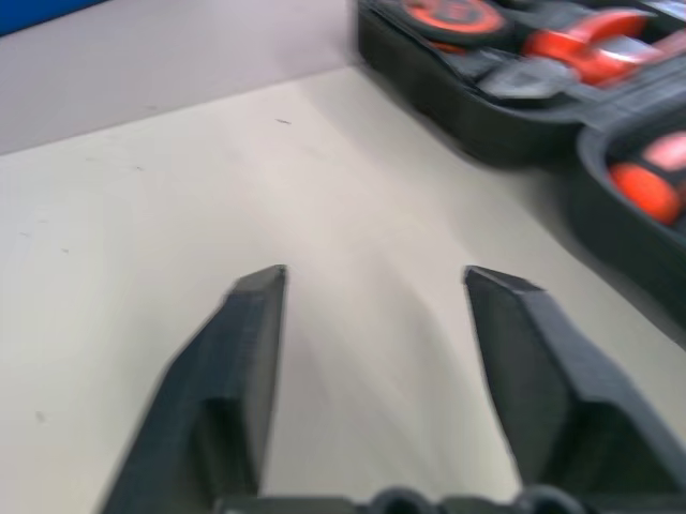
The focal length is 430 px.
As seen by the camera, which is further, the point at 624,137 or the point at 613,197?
the point at 624,137

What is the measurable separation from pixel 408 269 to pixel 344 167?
5.5cm

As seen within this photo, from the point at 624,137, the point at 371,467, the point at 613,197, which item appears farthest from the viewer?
the point at 624,137

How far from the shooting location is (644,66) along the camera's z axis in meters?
0.188

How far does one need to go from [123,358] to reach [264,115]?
12.1 centimetres

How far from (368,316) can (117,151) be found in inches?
4.93

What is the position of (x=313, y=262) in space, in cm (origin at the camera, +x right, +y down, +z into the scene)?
(-1.0, 0.1, 14.4)

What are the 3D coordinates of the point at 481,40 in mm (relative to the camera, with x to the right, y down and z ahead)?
(65, -103, 197)

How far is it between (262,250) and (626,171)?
0.434ft

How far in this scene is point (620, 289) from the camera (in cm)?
14.2

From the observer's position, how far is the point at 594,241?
0.146 m

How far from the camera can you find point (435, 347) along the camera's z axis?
0.414 ft

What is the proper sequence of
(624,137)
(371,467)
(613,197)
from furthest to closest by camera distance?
1. (624,137)
2. (613,197)
3. (371,467)

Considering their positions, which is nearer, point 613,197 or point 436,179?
point 613,197

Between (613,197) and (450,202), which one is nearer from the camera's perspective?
(613,197)

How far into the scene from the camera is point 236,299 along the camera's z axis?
0.271 feet

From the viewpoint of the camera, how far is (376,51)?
8.11 inches

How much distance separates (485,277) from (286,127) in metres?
0.121

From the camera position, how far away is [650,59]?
0.635ft

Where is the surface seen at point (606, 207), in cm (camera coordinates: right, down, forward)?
(8.7, -1.7, 13.8)

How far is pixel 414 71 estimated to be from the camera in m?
0.190

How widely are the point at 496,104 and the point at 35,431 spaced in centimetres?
18.8

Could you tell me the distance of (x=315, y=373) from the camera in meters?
0.119
